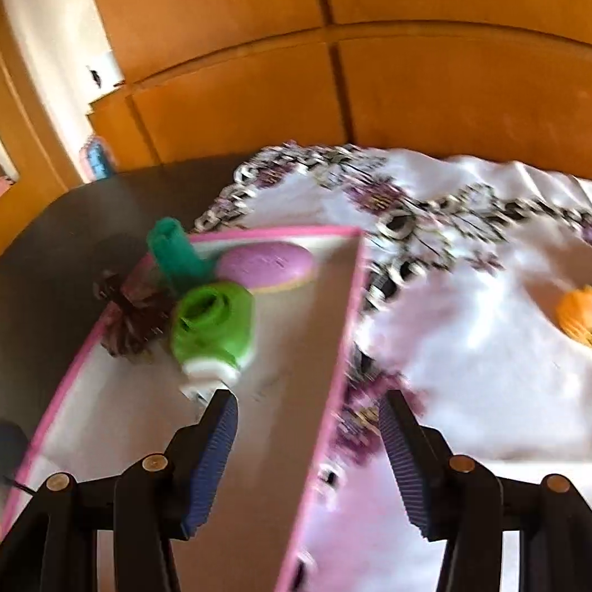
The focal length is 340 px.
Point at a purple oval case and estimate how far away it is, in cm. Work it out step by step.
Location: (268, 263)
Opposite edges: (214, 273), (314, 260)
Span in pixels = √((314 - 214)² + (273 - 260)²) = 101 px
Actual span ≈ 7.5 cm
Distance from the camera = focal length × actual span / span in pixels = 340 × 7.5 / 101 = 25.2 cm
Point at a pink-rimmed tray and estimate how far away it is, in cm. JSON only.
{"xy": [343, 340], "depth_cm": 17.4}
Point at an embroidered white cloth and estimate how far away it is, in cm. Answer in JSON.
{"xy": [483, 391], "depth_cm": 16.9}
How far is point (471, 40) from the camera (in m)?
0.267
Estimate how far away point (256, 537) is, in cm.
13.9
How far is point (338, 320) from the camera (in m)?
0.218
